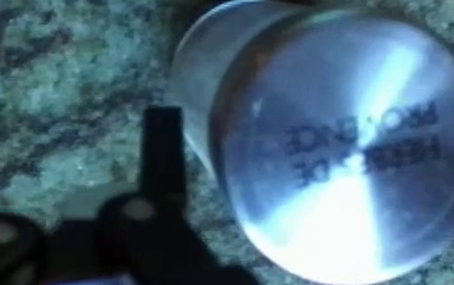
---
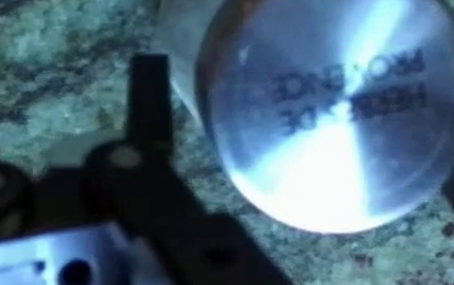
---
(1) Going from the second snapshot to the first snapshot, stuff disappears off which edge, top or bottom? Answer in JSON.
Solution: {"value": "bottom"}
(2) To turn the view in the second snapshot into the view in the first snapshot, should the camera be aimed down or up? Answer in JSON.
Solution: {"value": "up"}
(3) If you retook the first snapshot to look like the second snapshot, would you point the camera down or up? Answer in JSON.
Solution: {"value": "down"}
